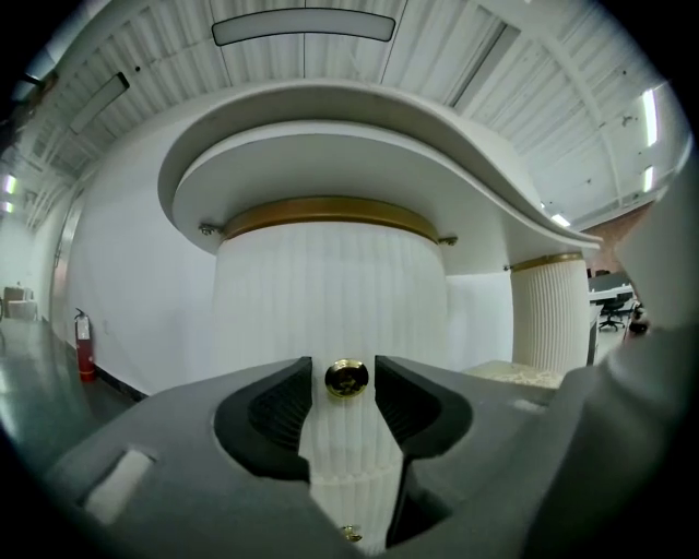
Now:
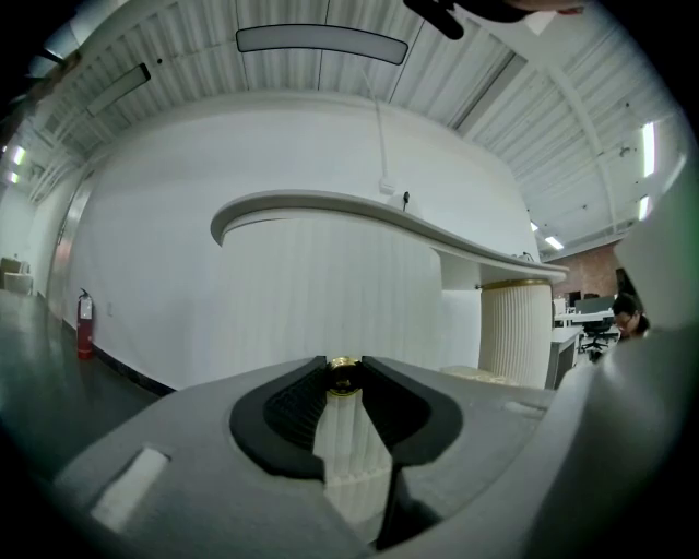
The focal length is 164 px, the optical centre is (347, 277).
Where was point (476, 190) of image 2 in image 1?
hidden
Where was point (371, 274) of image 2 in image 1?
moved
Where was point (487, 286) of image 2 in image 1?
[518, 266]
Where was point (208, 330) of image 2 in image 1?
[203, 342]
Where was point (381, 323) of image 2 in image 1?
moved
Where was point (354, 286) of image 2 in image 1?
moved
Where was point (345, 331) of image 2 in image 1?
moved
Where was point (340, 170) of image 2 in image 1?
hidden
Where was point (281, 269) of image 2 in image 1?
moved
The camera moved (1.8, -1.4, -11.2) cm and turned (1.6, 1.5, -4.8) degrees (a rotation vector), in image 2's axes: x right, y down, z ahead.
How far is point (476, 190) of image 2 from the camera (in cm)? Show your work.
In image 1: hidden, so can't triangulate
Depth ≈ 112.9 cm
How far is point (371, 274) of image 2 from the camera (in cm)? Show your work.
In image 1: it moved, so can't triangulate
Depth ≈ 13.0 cm
